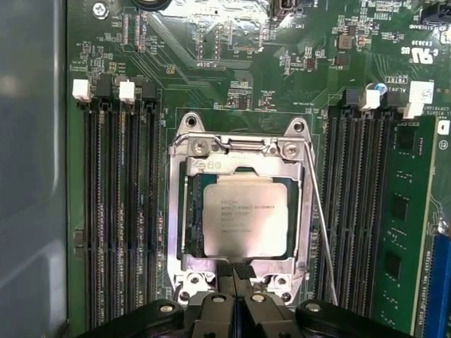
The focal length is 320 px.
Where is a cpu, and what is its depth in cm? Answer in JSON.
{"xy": [245, 220], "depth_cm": 16.3}
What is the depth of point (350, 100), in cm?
14.7
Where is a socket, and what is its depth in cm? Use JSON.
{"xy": [174, 200], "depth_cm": 16.5}
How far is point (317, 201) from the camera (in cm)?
17.0
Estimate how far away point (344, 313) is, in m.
0.100
